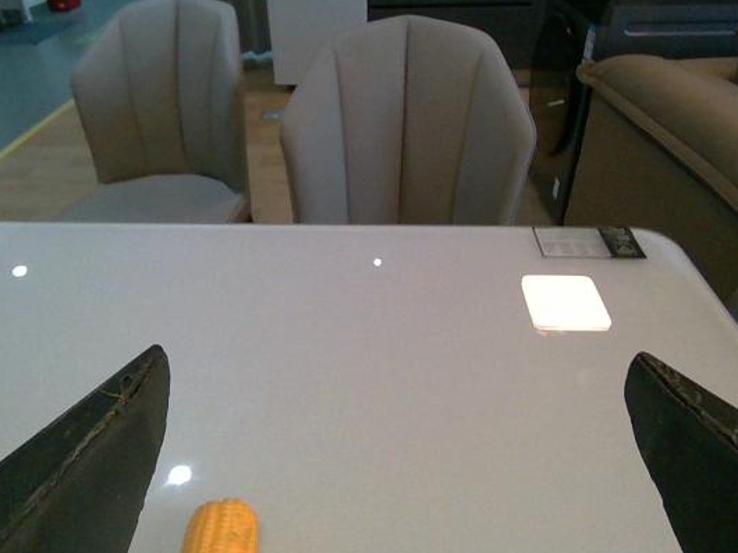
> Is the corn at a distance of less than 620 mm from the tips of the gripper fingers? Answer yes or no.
yes
